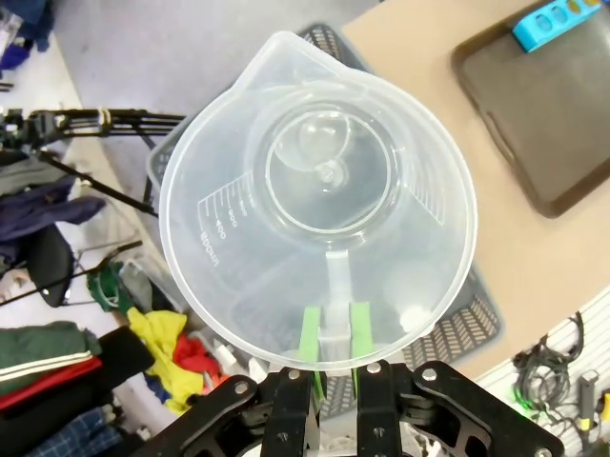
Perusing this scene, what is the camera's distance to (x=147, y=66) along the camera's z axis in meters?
1.500

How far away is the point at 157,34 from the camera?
1.452m

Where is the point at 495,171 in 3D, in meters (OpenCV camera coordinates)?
(0.277, -0.091, 0.452)

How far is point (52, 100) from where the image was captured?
5.545 feet

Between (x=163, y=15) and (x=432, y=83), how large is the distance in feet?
5.306

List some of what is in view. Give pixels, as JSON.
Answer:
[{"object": "clear beaker", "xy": [315, 190]}]

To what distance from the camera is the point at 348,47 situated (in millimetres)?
348

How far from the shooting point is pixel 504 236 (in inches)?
18.36

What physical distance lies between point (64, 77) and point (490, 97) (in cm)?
230.1

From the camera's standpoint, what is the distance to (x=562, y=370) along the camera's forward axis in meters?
0.580

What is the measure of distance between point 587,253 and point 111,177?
6.605 ft

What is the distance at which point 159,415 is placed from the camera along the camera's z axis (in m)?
1.960

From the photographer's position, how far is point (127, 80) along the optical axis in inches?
60.70

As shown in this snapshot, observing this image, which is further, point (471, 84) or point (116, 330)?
point (116, 330)

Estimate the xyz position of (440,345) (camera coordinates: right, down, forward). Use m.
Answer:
(0.191, 0.158, 0.451)

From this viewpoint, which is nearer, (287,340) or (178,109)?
(287,340)

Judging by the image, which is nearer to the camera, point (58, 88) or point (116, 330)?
point (116, 330)

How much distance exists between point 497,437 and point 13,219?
1842 mm
